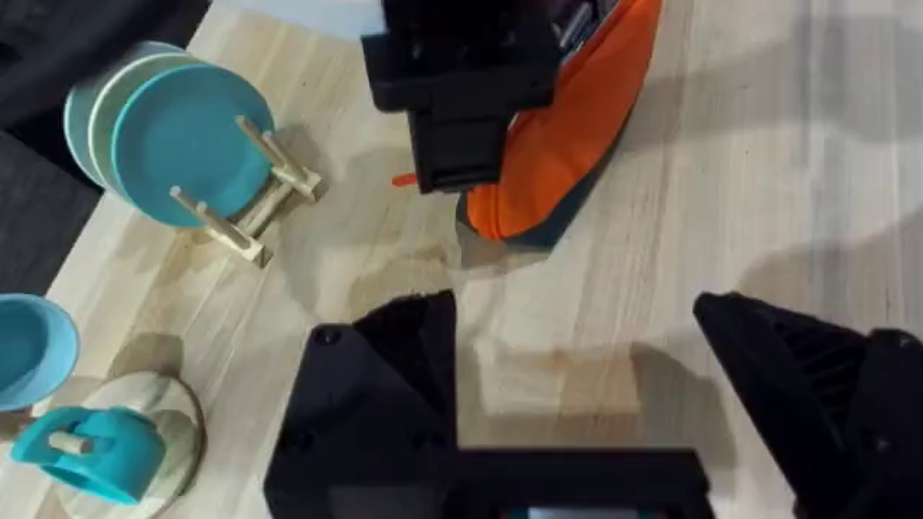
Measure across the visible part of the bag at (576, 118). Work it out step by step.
True span ≈ 17.6 cm
Opposite edges: (478, 231), (656, 27)
Apparent span = √((656 - 478)² + (231 - 27)²) = 271 px
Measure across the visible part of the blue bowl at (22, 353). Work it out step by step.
True span ≈ 5.2 cm
Opposite edges: (39, 296), (39, 400)
Apparent span = 400 - 296 = 104 px
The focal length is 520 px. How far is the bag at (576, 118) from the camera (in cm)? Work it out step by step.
Distance = focal length · true span / apparent span = 520 · 17.6 / 271 = 33.8 cm
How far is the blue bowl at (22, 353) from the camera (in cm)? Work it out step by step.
Distance = focal length · true span / apparent span = 520 · 5.2 / 104 = 26.0 cm
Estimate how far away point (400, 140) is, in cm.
42.5
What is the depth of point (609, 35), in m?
0.312
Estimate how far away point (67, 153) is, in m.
1.224
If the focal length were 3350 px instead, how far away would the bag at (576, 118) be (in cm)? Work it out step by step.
Distance = focal length · true span / apparent span = 3350 · 17.6 / 271 = 217.6 cm
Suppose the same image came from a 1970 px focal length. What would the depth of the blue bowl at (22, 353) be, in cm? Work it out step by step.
Distance = focal length · true span / apparent span = 1970 · 5.2 / 104 = 98.5 cm
